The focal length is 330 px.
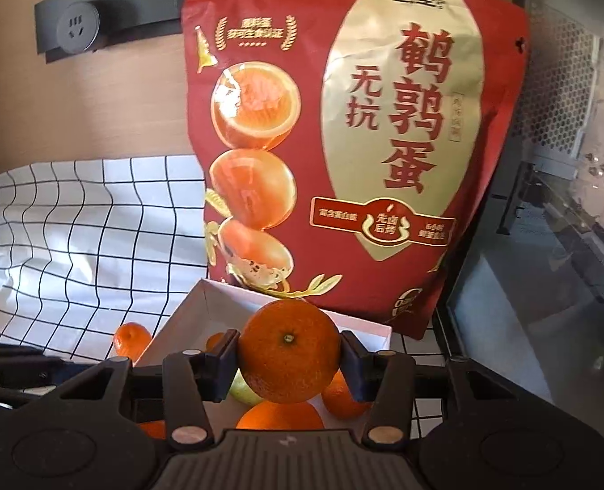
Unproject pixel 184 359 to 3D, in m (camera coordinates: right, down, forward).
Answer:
(-0.034, 0.033, 0.088)

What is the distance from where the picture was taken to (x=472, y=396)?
64 mm

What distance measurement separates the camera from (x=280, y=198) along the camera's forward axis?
271 millimetres

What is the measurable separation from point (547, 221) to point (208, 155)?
33.7 cm

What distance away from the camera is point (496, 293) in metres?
0.26

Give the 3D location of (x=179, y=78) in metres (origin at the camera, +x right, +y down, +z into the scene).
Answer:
(-0.130, -0.182, 0.312)

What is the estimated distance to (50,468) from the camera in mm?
35

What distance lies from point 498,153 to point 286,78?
17.6cm

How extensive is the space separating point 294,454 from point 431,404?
302 millimetres

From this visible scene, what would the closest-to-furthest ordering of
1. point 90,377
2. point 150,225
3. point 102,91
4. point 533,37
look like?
point 90,377, point 533,37, point 102,91, point 150,225

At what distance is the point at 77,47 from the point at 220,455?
0.38 meters

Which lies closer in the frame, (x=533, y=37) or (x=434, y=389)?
(x=434, y=389)

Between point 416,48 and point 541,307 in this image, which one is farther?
point 541,307

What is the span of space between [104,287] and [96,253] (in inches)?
1.72

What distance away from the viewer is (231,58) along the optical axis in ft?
0.75

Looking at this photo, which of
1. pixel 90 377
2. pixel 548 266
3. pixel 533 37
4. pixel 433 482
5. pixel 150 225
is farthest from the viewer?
pixel 150 225

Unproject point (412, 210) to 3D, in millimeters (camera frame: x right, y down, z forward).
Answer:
(87, -28, 252)

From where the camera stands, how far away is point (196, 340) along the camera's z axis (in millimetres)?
325

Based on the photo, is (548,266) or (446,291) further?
(446,291)

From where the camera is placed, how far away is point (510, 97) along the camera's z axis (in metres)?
0.20

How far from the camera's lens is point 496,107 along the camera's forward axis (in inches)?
8.28

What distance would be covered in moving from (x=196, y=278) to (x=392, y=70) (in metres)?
0.32

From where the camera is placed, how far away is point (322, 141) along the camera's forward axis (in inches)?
9.42
